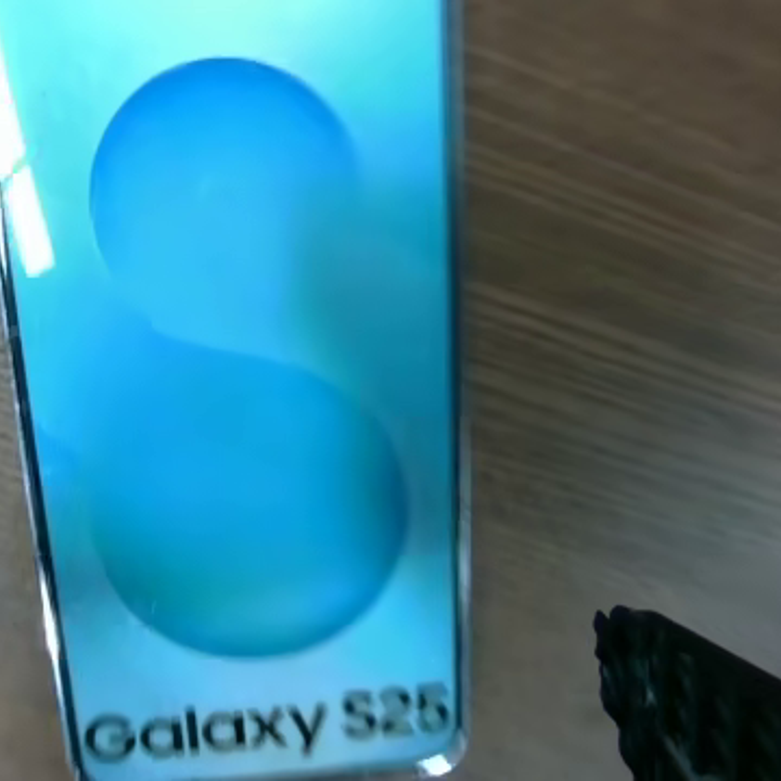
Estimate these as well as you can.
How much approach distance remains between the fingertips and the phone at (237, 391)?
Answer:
28 mm or so.
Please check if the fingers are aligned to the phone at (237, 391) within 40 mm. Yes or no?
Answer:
yes
